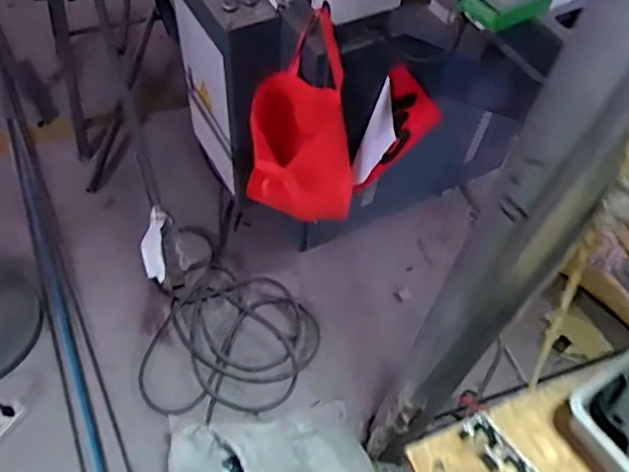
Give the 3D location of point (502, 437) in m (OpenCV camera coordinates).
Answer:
(0.218, 0.233, 0.662)

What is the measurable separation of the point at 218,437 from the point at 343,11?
0.958 meters

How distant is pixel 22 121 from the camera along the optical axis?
7.186 ft

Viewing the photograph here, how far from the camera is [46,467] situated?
157.4cm

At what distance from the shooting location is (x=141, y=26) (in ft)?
7.565

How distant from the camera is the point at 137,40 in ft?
7.457

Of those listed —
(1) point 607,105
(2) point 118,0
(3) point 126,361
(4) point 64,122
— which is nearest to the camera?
(1) point 607,105

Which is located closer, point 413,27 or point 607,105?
point 607,105

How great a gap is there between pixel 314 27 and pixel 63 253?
1.246 metres

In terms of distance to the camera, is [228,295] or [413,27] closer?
[413,27]

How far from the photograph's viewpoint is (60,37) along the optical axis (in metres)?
2.091

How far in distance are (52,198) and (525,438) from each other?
75.04 inches

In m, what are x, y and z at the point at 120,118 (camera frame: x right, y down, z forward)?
(-0.720, -0.438, 2.099)

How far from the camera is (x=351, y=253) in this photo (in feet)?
6.318

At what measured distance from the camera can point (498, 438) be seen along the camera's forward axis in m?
0.663

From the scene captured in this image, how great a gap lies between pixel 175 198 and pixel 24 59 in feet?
3.069

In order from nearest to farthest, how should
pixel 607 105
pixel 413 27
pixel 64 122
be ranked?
pixel 607 105 < pixel 413 27 < pixel 64 122

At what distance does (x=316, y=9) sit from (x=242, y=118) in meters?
0.382

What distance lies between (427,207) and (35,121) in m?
1.543

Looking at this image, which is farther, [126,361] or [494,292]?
[126,361]

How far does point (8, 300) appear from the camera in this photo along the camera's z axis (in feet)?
5.727

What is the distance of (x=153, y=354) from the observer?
1.713m

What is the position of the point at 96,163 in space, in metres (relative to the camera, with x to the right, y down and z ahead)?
(-0.823, -0.272, 2.128)
